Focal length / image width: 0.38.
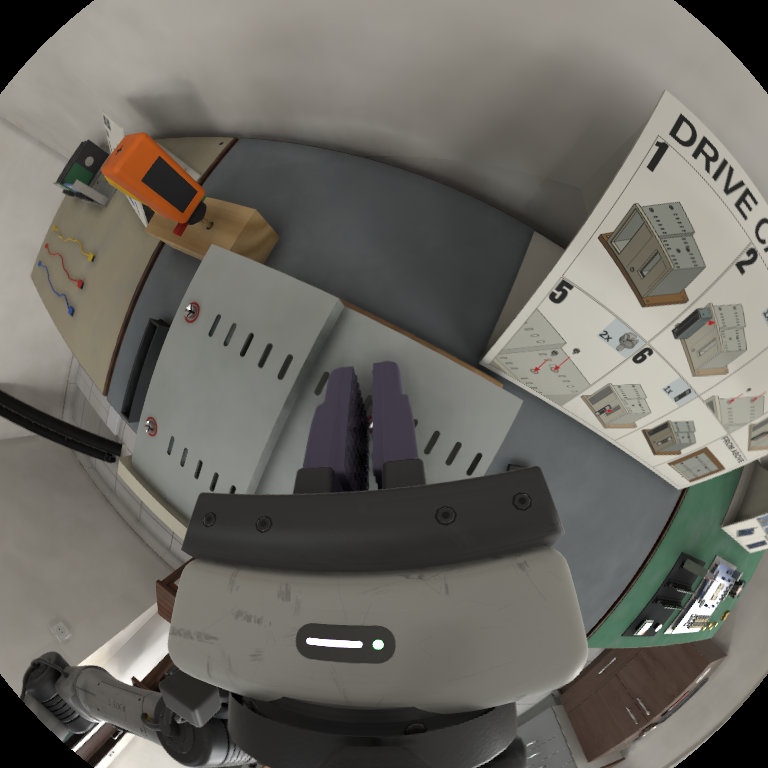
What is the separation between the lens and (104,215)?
36.5 cm

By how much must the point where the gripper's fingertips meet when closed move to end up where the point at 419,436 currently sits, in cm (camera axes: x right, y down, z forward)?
(2.4, 2.1, 1.5)

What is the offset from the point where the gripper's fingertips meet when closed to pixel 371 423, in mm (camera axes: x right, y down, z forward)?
(0, 13, 6)

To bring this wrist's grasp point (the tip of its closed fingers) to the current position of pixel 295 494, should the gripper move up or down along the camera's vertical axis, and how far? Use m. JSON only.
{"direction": "down", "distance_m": 0.022}

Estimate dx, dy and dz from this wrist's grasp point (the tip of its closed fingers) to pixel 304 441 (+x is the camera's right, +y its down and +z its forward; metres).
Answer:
(-0.037, 0.025, 0.020)

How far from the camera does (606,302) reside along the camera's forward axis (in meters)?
0.17

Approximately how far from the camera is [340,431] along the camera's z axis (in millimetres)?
92

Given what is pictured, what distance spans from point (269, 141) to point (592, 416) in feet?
2.00

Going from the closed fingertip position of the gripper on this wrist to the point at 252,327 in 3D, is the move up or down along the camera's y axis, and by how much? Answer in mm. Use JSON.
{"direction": "up", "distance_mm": 35}

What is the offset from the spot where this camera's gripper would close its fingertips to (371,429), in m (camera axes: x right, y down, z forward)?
(0.000, 0.016, 0.009)

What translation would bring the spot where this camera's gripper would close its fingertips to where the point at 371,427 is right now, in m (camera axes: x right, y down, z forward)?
(0.000, 0.015, 0.007)

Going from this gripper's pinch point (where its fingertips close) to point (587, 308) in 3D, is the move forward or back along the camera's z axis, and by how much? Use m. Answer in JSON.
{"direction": "forward", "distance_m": 0.054}

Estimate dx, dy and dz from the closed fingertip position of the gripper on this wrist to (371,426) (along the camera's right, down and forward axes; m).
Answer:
(0.000, 0.014, 0.007)

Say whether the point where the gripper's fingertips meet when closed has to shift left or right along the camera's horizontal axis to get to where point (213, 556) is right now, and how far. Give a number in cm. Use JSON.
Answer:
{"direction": "left", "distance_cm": 3.6}

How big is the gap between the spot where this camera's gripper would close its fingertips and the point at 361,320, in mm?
43

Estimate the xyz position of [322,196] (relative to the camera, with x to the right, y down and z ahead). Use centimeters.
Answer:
(-8.1, -24.7, 32.1)

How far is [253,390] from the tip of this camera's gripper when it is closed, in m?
0.06

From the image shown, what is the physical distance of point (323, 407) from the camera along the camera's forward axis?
3.98 inches
